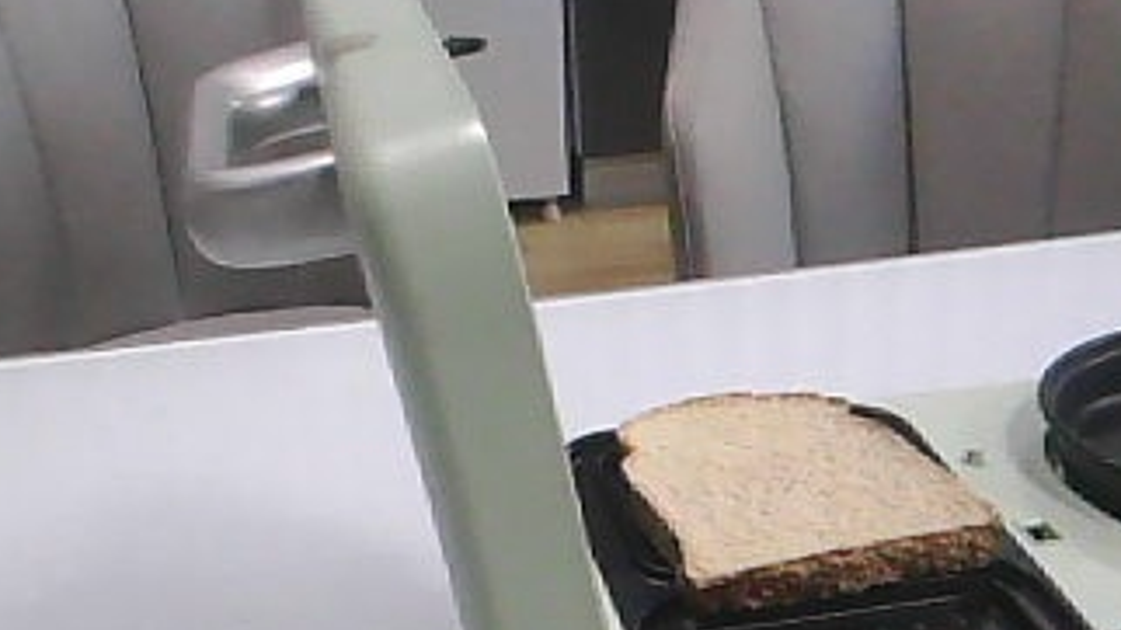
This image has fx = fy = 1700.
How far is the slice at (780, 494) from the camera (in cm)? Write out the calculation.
Actual span: about 10.6 cm
Endpoints: (641, 515), (947, 471)
Span in the image = sqrt((947 - 641)^2 + (515 - 471)^2) = 309 px
Depth = focal length * actual span / span in the image = 1700 * 10.6 / 309 = 58.3 cm
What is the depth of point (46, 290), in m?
1.615
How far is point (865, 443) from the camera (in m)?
0.601
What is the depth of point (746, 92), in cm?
136.4
